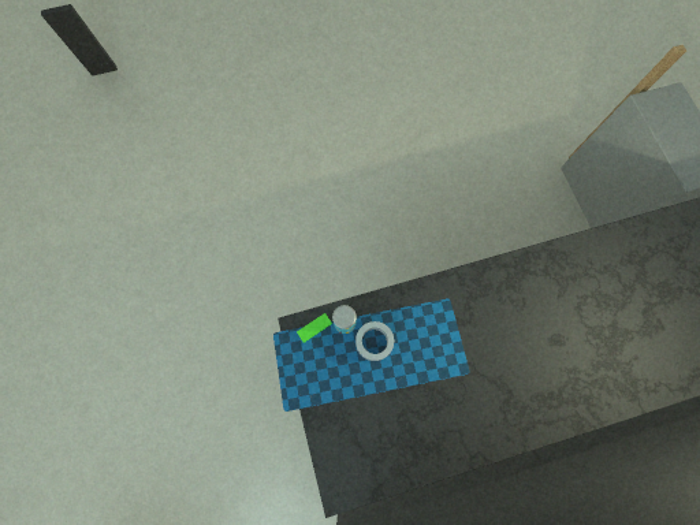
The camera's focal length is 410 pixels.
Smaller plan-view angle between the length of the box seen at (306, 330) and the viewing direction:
57 deg
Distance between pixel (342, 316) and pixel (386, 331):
15 centimeters
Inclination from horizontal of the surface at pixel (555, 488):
90 deg
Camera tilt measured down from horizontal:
73 deg
